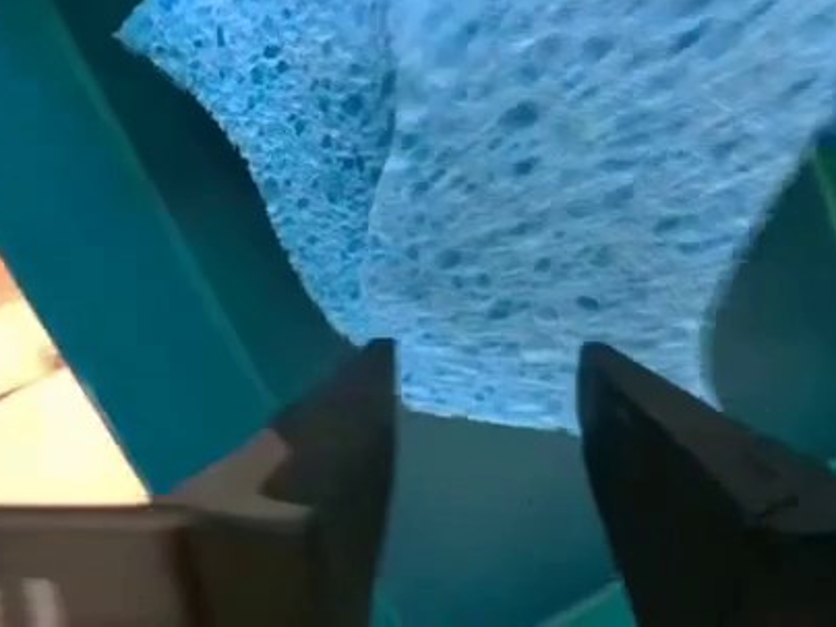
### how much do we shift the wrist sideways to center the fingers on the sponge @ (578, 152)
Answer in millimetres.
13 mm to the right, approximately.

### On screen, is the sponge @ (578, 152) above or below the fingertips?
The sponge @ (578, 152) appears above the fingertips in the shot.

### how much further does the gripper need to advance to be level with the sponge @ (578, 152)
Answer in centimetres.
Estimated 1.3 cm.

